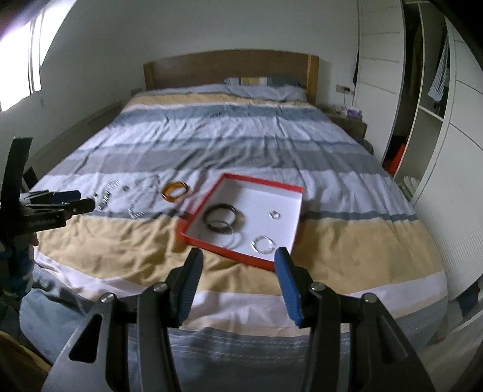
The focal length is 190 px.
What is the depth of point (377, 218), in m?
0.367
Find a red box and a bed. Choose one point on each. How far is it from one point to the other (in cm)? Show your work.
Red box: pixel (260, 181), depth ≈ 44.7 cm
Bed: pixel (241, 145), depth ≈ 66.9 cm
Gap across the image ≈ 16.8 cm
Depth gap = 66.9 − 44.7 = 22.2 cm
Straight-line distance = √(gap across the image² + depth gap²) = √(16.8² + 22.2²) = 27.8 cm
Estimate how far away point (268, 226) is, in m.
0.386
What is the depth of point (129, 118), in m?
1.131
